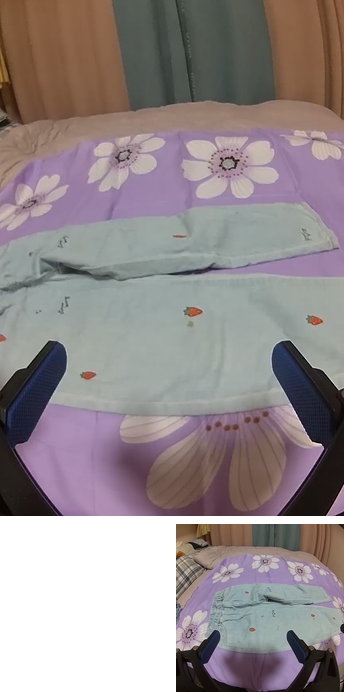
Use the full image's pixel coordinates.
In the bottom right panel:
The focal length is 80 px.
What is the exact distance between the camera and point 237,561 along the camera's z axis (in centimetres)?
58.6

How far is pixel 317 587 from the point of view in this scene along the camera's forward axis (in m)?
0.443

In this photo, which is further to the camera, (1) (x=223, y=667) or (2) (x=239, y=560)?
(2) (x=239, y=560)

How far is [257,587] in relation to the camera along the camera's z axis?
340 mm

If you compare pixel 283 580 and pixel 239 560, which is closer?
pixel 283 580

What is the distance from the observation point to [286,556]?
0.724 meters

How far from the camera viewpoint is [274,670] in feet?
0.558

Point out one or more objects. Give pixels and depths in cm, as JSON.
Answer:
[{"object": "pants", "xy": [267, 617], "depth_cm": 29.0}, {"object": "purple flowered sheet", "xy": [241, 663], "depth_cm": 18.1}, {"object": "grey bed", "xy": [241, 550], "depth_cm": 85.3}]

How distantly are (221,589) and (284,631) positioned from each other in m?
0.389

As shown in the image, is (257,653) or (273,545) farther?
(273,545)

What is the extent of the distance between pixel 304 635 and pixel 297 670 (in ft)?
0.414

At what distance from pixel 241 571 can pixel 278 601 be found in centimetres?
39.5

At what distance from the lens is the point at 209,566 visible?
0.588 m

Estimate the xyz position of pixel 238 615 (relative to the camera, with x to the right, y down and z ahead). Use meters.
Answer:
(-0.082, 0.027, 0.296)

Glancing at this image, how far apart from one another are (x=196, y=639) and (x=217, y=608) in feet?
0.528

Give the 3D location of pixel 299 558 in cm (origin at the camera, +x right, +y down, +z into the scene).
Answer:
(46.8, -57.0, 71.8)

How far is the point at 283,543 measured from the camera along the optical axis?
3.135 feet

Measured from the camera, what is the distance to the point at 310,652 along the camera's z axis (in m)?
0.059
